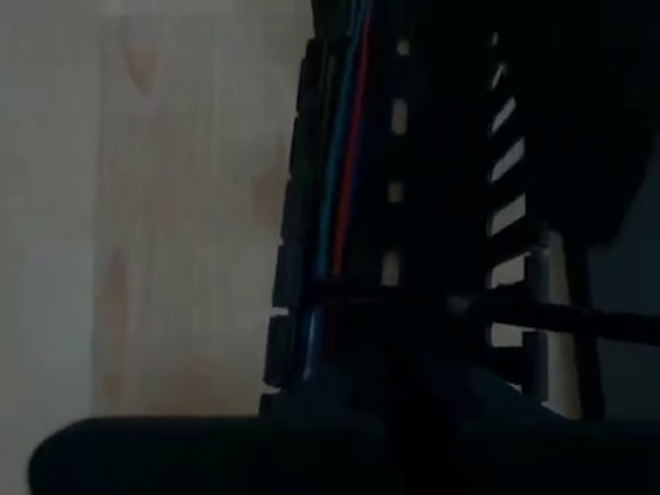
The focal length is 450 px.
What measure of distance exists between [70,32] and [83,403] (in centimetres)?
12.3

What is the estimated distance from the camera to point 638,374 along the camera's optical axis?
12.5 centimetres

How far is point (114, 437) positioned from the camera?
37 mm

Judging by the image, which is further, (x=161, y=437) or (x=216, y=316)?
(x=216, y=316)

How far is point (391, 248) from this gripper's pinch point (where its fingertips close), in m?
0.02

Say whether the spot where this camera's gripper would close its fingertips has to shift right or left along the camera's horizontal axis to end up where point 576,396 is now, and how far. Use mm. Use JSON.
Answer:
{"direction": "right", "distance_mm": 57}

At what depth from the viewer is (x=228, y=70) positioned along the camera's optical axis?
0.504 ft

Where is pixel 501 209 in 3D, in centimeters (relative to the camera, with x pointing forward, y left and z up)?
(12.4, -4.8, 1.1)

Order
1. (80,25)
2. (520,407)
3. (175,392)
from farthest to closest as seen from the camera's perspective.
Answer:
(80,25) > (175,392) > (520,407)

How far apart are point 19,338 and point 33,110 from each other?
73 millimetres

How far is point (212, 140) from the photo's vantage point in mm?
146

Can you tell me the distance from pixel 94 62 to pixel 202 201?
6.4 cm

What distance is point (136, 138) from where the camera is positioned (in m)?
0.15

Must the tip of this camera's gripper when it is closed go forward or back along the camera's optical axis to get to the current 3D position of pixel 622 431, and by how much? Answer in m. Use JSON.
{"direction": "back", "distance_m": 0.073}

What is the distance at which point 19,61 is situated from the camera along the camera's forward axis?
15.2cm

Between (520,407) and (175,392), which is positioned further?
(175,392)

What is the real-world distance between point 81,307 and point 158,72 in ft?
0.27

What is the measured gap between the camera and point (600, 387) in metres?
0.12

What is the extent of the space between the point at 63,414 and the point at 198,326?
4.1cm

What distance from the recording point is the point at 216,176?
0.468ft

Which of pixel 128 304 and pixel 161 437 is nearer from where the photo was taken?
pixel 161 437

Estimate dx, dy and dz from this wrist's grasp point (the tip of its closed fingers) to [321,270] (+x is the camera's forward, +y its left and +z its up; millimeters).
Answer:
(0, 16, 14)

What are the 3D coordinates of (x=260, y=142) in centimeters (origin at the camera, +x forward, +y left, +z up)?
(14.7, 2.2, 3.4)

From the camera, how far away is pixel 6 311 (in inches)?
5.08

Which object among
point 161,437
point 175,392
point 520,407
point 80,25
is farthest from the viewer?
point 80,25

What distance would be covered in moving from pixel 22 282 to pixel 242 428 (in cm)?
12.6

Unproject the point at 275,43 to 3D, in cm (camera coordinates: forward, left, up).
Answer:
(15.7, 1.9, 7.1)
